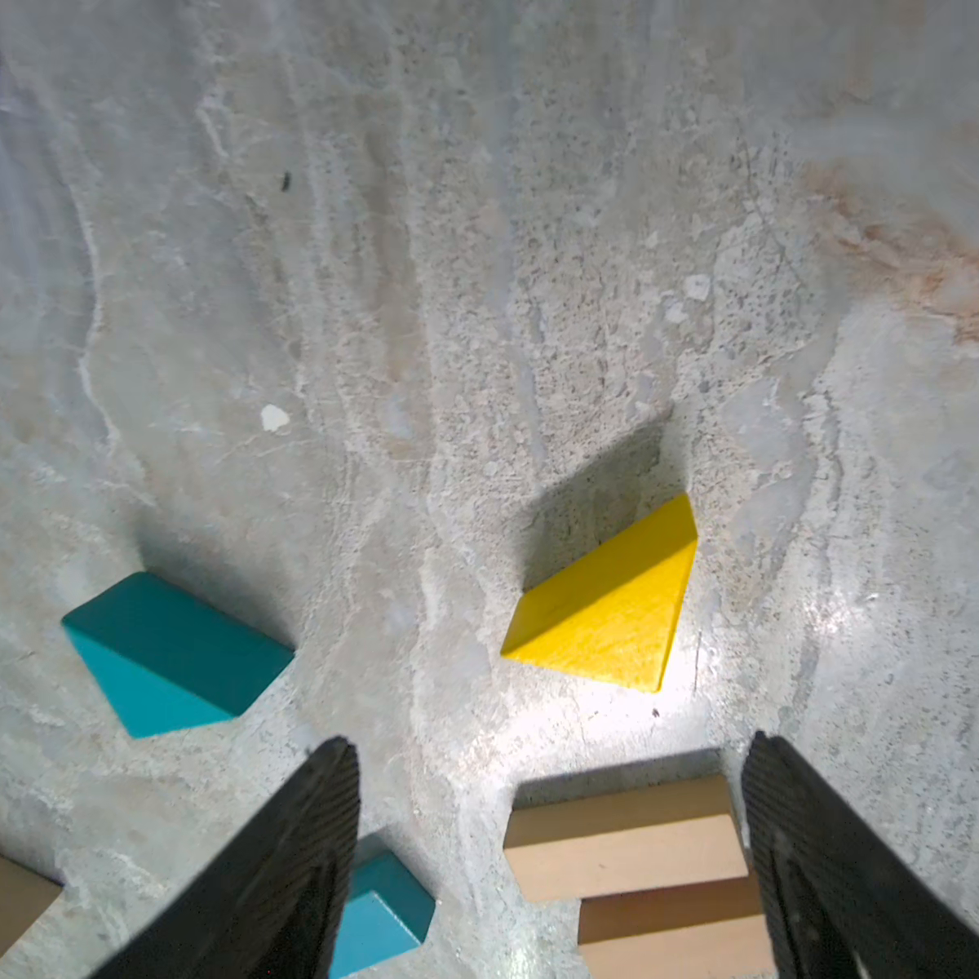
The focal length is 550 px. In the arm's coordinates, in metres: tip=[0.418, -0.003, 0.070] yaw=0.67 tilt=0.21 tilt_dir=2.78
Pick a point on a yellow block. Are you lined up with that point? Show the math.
Yellow block: pixel (595, 620)
Spot straight below the gripper: (569, 654)
Error right in the picture: about 0.006 m
Error up in the picture: about 0.009 m
Picture right, in the arm's axes = (cos(yaw), sin(yaw)) = (cos(0.67), sin(0.67)) = (0.784, 0.621)
Picture up, in the arm's axes = (-sin(yaw), cos(yaw)) = (-0.621, 0.784)
Move = error right * picture right + error up * picture up = 0.006 * (0.784, 0.621) + 0.009 * (-0.621, 0.784) = (-0.001, 0.011) m
Goal = tip + move = (0.418, -0.003) + (-0.001, 0.011) = (0.417, 0.008) m
Length of the move = sqrt((-0.001)^2 + 0.011^2) = 0.011 m
Lined up (within 0.02 m)? 0.011 < 0.02, so yes
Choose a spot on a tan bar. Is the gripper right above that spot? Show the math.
Tan bar: pixel (650, 838)
Spot straight below the gripper: (569, 654)
Error right in the picture: about 0.025 m
Error up in the picture: about -0.073 m
Picture right, in the arm's axes = (cos(yaw), sin(yaw)) = (cos(0.67), sin(0.67)) = (0.784, 0.621)
Picture up, in the arm's axes = (-sin(yaw), cos(yaw)) = (-0.621, 0.784)
Move = error right * picture right + error up * picture up = 0.025 * (0.784, 0.621) + (-0.073) * (-0.621, 0.784) = (0.065, -0.042) m
Goal = tip + move = (0.418, -0.003) + (0.065, -0.042) = (0.483, -0.045) m
Length of the move = sqrt(0.065^2 + (-0.042)^2) = 0.077 m
Lined up (within 0.02 m)? 0.077 >= 0.02, so no
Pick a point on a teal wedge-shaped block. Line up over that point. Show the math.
Teal wedge-shaped block: pixel (183, 664)
Spot straight below the gripper: (569, 654)
Error right in the picture: about -0.115 m
Error up in the picture: about -0.018 m
Picture right, in the arm's axes = (cos(yaw), sin(yaw)) = (cos(0.67), sin(0.67)) = (0.784, 0.621)
Picture up, in the arm's axes = (-sin(yaw), cos(yaw)) = (-0.621, 0.784)
Move = error right * picture right + error up * picture up = -0.115 * (0.784, 0.621) + (-0.018) * (-0.621, 0.784) = (-0.079, -0.086) m
Goal = tip + move = (0.418, -0.003) + (-0.079, -0.086) = (0.339, -0.089) m
Length of the move = sqrt((-0.079)^2 + (-0.086)^2) = 0.117 m
Lined up to begin with (within 0.02 m)? 0.117 >= 0.02, so no
